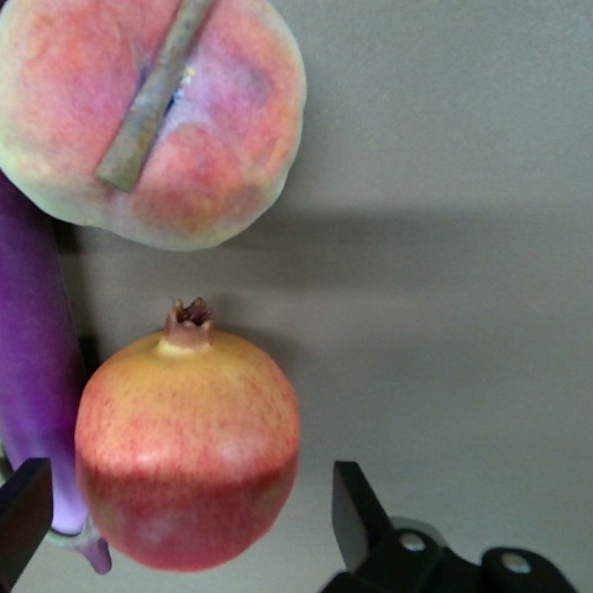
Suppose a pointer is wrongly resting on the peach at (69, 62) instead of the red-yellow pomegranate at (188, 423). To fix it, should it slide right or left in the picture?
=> Right.
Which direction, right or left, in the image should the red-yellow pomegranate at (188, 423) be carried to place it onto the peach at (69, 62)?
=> Left.
